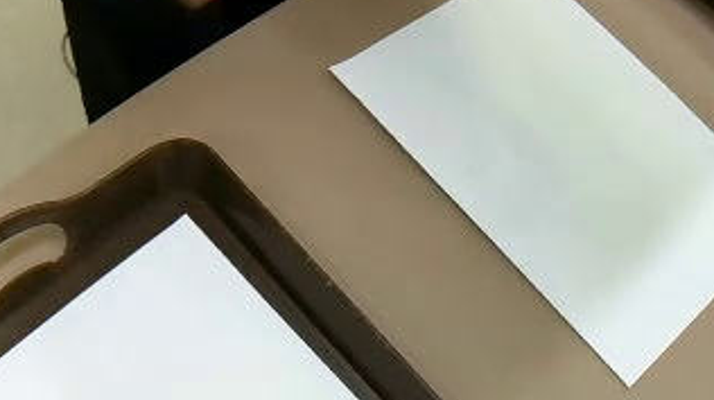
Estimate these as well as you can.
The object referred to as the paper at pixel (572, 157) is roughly 29 cm long.
